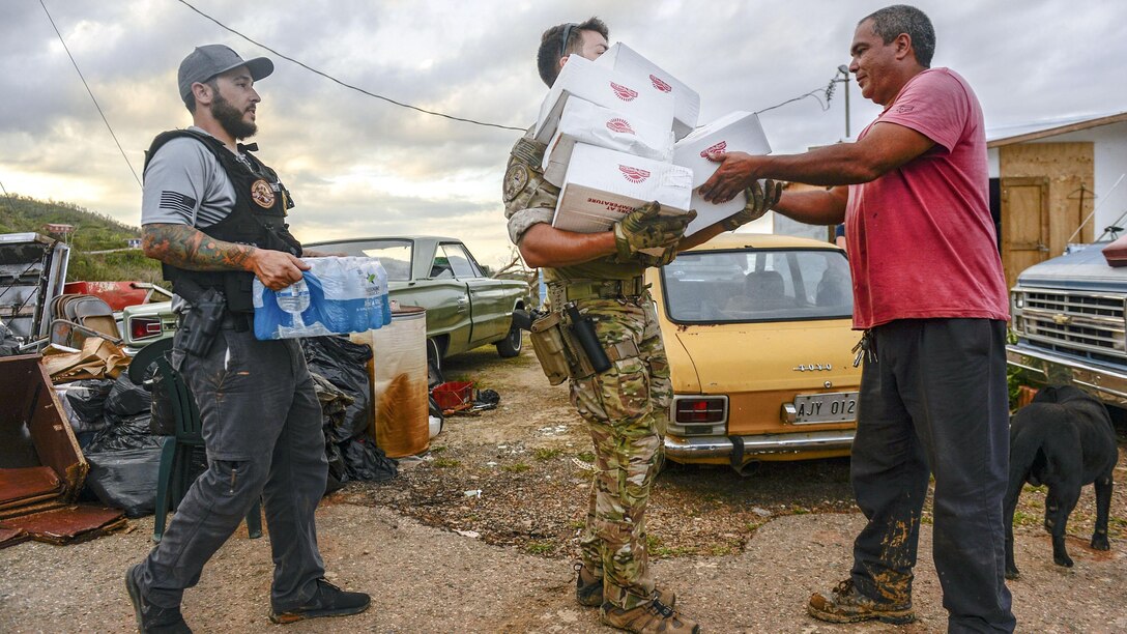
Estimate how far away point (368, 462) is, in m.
4.58
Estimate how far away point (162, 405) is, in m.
3.45
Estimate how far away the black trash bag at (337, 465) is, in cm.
427.3
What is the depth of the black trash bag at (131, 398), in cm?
448.4
